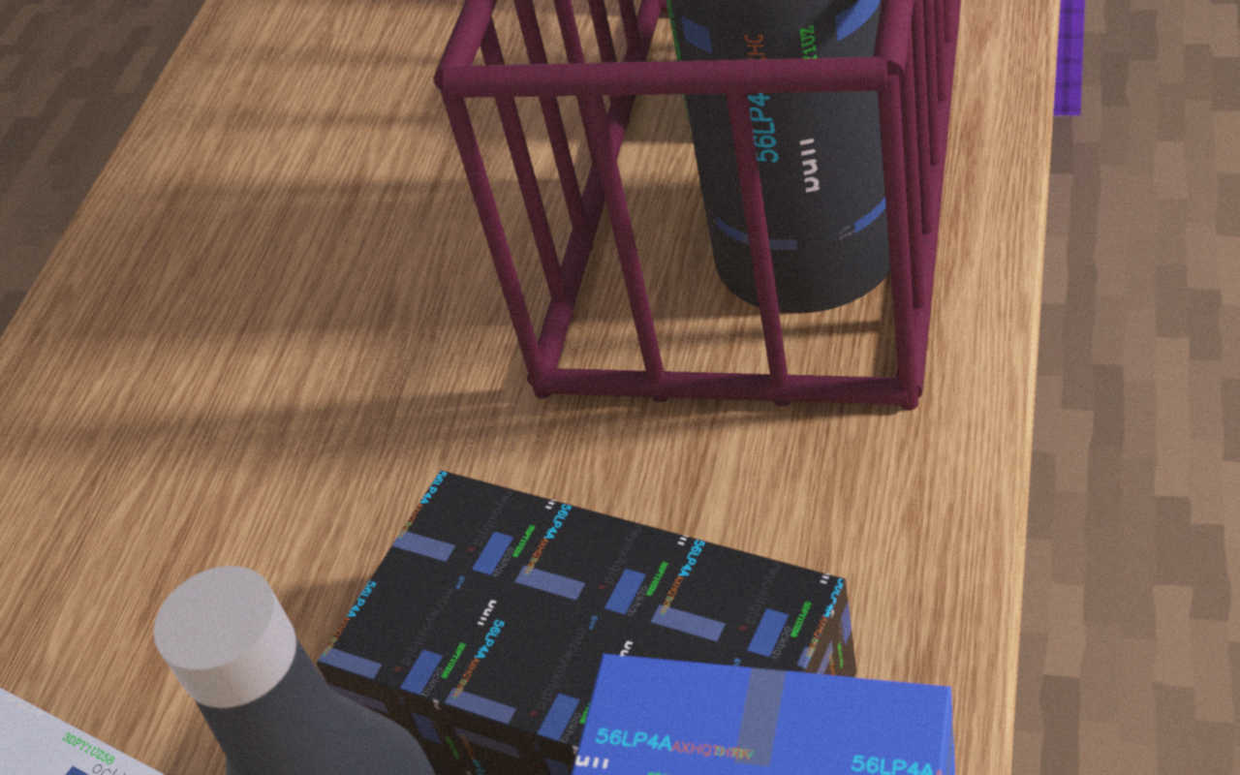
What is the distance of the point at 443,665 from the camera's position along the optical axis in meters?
0.59

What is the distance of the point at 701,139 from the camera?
0.71 metres

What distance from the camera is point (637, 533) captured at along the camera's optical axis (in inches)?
24.12

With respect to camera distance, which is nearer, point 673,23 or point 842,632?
point 842,632

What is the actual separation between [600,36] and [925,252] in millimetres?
203

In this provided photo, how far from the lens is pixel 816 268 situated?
0.74 meters

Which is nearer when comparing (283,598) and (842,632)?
(842,632)

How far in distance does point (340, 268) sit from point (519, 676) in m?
0.32

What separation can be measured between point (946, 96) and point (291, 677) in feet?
1.73

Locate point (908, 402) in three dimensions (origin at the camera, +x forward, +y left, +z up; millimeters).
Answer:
(707, -122, -6)

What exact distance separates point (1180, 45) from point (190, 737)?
1.47 m

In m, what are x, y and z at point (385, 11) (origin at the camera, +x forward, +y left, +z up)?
(0.986, 0.139, 0.223)

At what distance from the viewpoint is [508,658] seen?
585mm

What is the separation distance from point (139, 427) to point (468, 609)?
257mm

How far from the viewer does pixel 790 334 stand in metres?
0.75

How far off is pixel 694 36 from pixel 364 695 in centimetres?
28.7

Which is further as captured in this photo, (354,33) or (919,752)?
(354,33)

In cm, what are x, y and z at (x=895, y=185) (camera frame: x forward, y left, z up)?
(61.8, -10.2, 7.5)

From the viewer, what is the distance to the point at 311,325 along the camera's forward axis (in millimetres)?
811

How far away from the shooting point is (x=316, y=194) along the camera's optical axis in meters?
0.88

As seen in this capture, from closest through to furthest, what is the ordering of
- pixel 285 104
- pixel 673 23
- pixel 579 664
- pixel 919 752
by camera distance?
pixel 919 752, pixel 579 664, pixel 673 23, pixel 285 104

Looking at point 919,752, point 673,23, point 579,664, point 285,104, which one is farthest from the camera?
point 285,104

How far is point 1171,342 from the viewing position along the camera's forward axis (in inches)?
59.89
